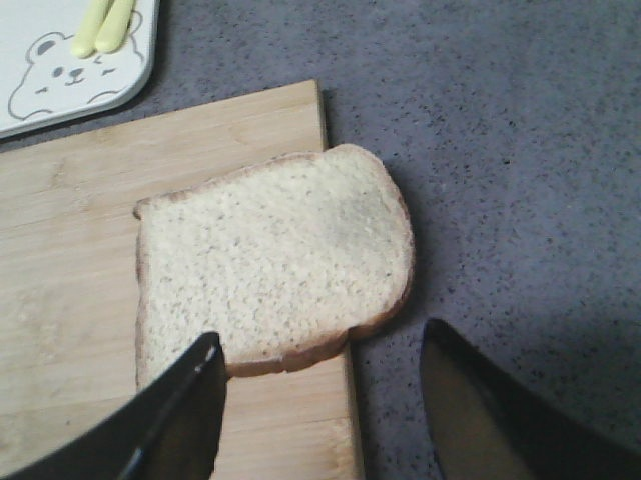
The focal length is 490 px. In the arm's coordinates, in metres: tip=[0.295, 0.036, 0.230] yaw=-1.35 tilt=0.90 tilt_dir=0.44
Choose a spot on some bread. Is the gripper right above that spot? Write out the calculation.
Bread: at (283, 255)
Spot straight below the gripper: (405, 429)
Error right in the image ≈ -0.045 m
Error up in the image ≈ 0.075 m
Image right, in the arm's axes = (cos(yaw), sin(yaw)) = (cos(-1.35), sin(-1.35)) = (0.219, -0.976)
Image up, in the arm's axes = (-sin(yaw), cos(yaw)) = (0.976, 0.219)
Move = error right × image right + error up × image up = -0.045 × (0.219, -0.976) + 0.075 × (0.976, 0.219) = (0.063, 0.060) m
New position = tip + move = (0.295, 0.036) + (0.063, 0.060) = (0.358, 0.096) m
Distance to move = √(0.063² + 0.060²) = 0.087 m
Lined up (within 0.02 m)? 0.087 ≥ 0.02, so no
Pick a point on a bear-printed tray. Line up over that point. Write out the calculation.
Bear-printed tray: at (50, 87)
Spot straight below the gripper: (405, 429)
Error right in the image ≈ -0.245 m
Error up in the image ≈ 0.258 m
Image right, in the arm's axes = (cos(yaw), sin(yaw)) = (cos(-1.35), sin(-1.35)) = (0.219, -0.976)
Image up, in the arm's axes = (-sin(yaw), cos(yaw)) = (0.976, 0.219)
Move = error right × image right + error up × image up = -0.245 × (0.219, -0.976) + 0.258 × (0.976, 0.219) = (0.198, 0.296) m
New position = tip + move = (0.295, 0.036) + (0.198, 0.296) = (0.493, 0.332) m
Distance to move = √(0.198² + 0.296²) = 0.356 m
Lined up before the move (within 0.02 m)? 0.356 ≥ 0.02, so no
